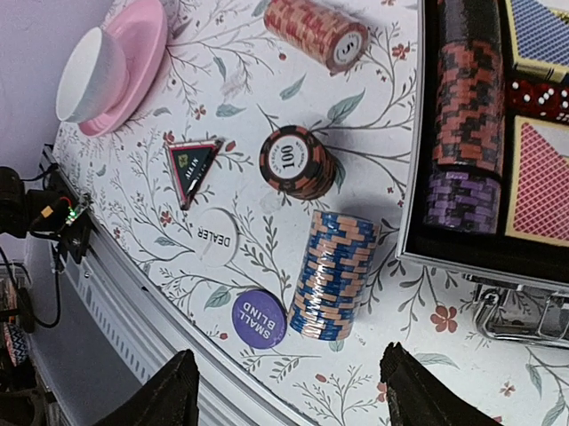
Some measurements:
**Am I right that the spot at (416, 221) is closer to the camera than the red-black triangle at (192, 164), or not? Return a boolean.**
true

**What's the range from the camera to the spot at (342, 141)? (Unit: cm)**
19.5 centimetres

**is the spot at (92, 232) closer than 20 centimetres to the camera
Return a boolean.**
false

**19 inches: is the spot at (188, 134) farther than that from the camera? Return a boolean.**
false

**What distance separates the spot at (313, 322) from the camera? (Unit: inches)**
6.2 inches

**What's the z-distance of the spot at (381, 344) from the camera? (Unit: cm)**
17.5 centimetres

